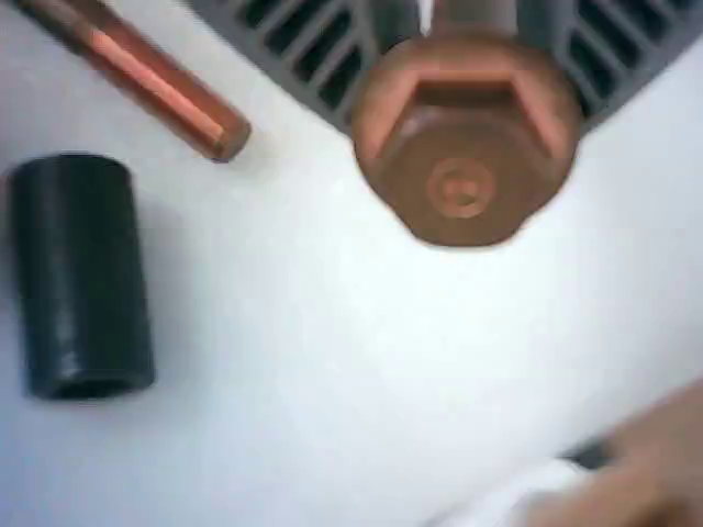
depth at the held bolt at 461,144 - 2.5 inches.
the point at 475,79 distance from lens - 2.5 inches.
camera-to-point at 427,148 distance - 2.5 inches.
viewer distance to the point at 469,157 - 2.5 inches.
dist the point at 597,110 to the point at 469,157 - 0.9 inches.
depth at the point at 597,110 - 2.9 inches.
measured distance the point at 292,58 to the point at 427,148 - 1.0 inches.
